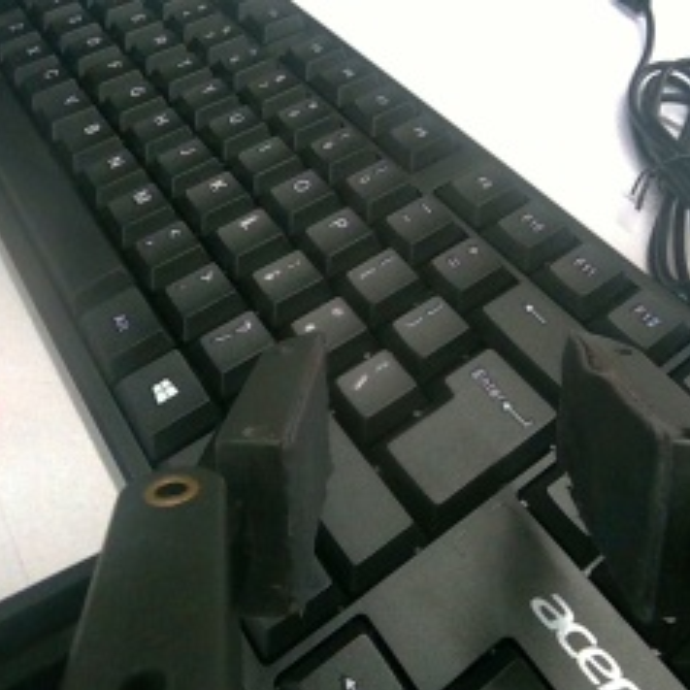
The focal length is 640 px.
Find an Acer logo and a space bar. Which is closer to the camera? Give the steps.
Acer logo: pixel (577, 639), depth ≈ 11.2 cm
Space bar: pixel (80, 254), depth ≈ 16.4 cm
Comparison: 11.2 < 16.4
Closer to the camera: Acer logo
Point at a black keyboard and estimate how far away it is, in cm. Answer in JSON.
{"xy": [243, 202], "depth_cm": 17.2}
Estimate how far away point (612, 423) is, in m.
0.081
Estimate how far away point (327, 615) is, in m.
0.116
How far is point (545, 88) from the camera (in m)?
0.238
